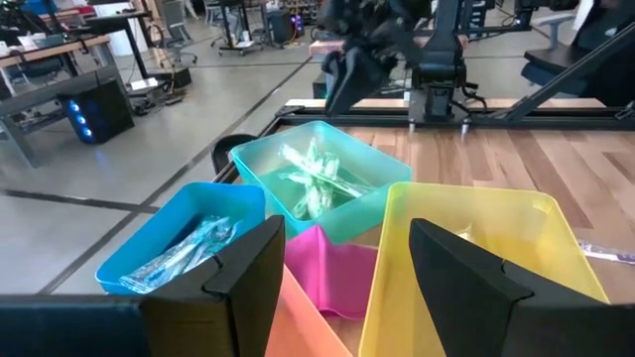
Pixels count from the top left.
(1) How much more forward travel do the fingers need to be level with the blue bin at (203, 198)?
Solution: 341 mm
(2) Measure the gap from the fingertips to the yellow bin at (512, 222).
Solution: 377 mm
(3) Side offset from my fingertips to the blue bin at (203, 198)?
Solution: left by 183 mm
